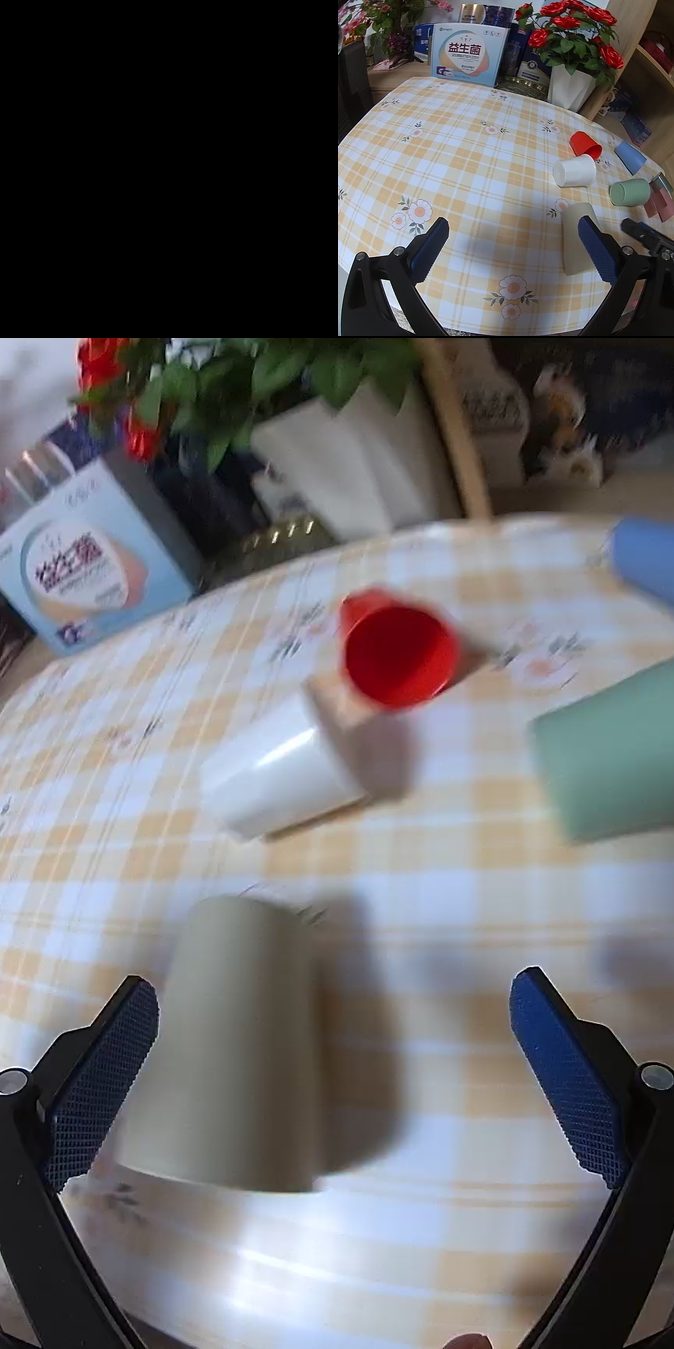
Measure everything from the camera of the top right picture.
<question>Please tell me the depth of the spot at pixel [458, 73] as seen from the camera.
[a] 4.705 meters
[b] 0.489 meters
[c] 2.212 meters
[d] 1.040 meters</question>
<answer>b</answer>
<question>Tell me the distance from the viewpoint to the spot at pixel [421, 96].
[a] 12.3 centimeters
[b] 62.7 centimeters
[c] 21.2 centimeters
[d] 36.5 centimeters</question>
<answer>d</answer>
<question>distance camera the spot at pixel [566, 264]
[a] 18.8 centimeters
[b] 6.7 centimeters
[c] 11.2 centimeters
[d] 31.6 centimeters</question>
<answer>a</answer>
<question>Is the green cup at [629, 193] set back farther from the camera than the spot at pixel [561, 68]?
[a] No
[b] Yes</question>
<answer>a</answer>
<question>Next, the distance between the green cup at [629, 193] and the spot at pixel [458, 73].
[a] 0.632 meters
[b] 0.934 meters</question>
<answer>a</answer>
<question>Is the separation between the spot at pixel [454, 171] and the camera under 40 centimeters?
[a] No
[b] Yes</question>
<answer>b</answer>
